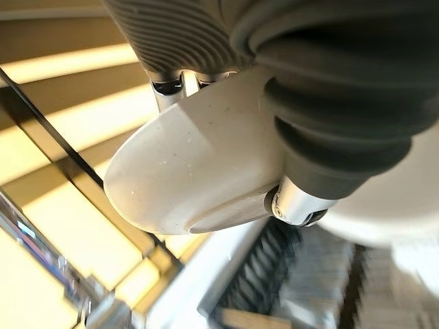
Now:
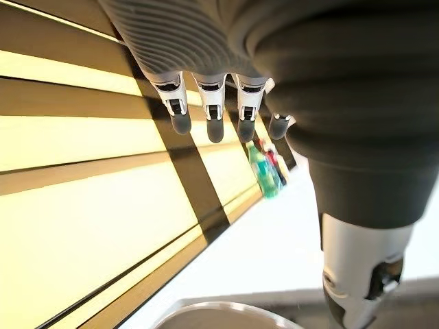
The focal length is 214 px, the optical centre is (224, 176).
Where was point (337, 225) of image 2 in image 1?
on the gripper
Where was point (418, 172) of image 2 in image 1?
on the gripper
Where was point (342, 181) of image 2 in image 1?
on the gripper
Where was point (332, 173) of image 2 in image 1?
on the gripper
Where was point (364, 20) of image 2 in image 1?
on the gripper
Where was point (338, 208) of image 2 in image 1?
on the gripper
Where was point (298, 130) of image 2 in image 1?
on the gripper
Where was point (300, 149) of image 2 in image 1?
on the gripper
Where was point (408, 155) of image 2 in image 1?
on the gripper
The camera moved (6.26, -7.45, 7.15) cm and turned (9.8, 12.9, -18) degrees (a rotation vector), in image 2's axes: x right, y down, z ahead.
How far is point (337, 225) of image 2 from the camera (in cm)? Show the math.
Match in image 1: it moves with the camera, so can't triangulate
Estimated depth ~ 8.5 cm
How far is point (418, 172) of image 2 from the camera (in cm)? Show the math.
Match in image 1: it moves with the camera, so can't triangulate
Estimated depth ~ 6.2 cm
